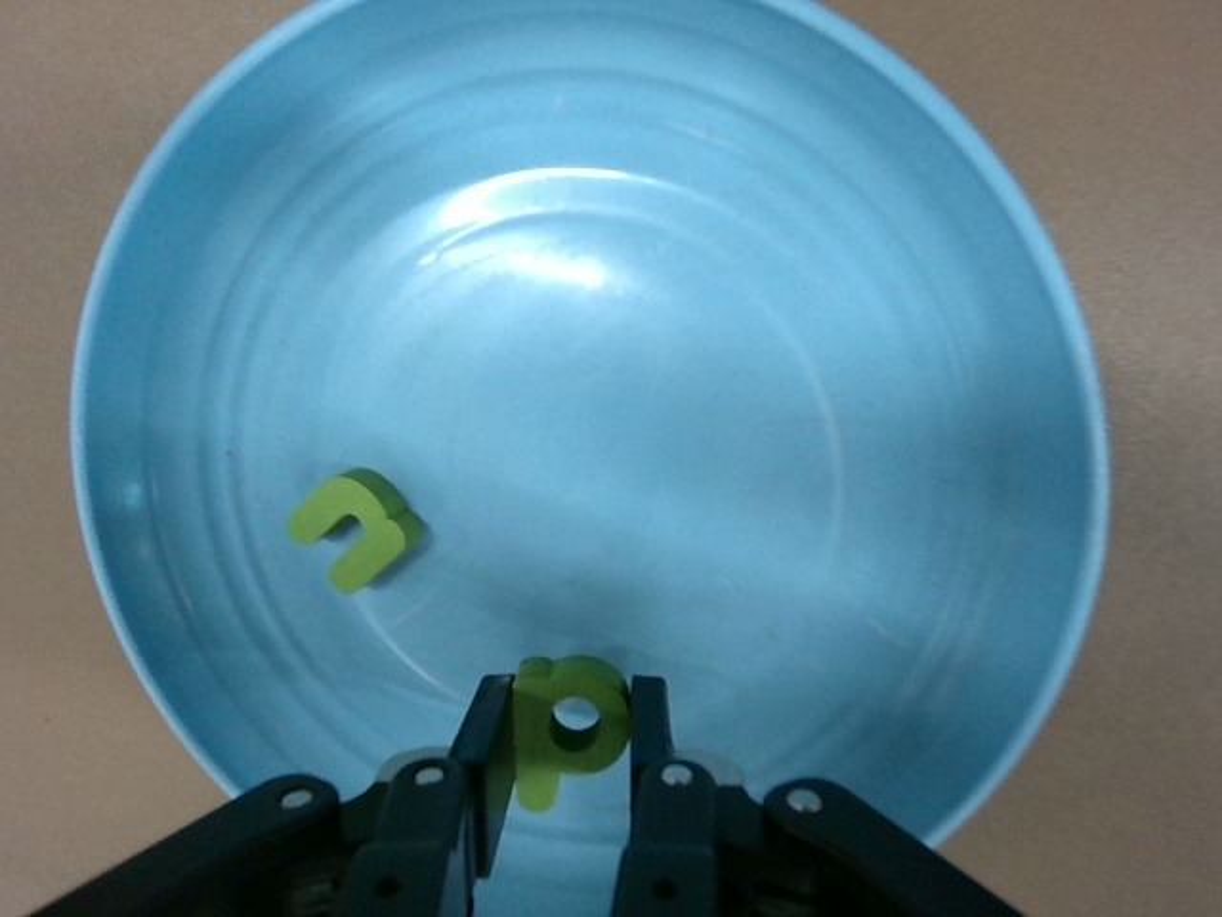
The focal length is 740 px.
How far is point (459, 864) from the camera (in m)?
0.10
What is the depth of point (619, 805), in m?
0.18
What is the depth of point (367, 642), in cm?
17.7
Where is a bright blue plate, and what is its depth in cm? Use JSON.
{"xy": [764, 383], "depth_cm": 15.4}
